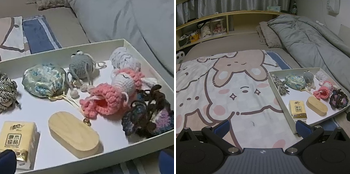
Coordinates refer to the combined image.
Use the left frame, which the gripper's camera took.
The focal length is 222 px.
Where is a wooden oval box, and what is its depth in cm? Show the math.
Position in the image: (74, 135)
Opposite edges: (65, 148), (85, 122)
Size in the image = sqrt((85 - 65)^2 + (148 - 122)^2) = 33 px
Physical size ≈ 5.0 cm
Distance from the camera = focal length * physical size / size in the image = 222 * 5.0 / 33 = 33.6 cm
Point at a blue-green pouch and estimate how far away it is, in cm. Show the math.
Position in the image: (43, 80)
Opposite edges: (22, 82), (67, 79)
Size in the image = sqrt((67 - 22)^2 + (82 - 79)^2) = 45 px
Physical size ≈ 9.2 cm
Distance from the camera = focal length * physical size / size in the image = 222 * 9.2 / 45 = 45.4 cm
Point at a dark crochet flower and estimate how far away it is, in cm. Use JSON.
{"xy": [149, 118], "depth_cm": 32.8}
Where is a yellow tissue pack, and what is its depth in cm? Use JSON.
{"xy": [16, 140], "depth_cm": 31.6}
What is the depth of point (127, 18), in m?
0.53
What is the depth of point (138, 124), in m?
0.33
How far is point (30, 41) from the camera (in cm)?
58.3
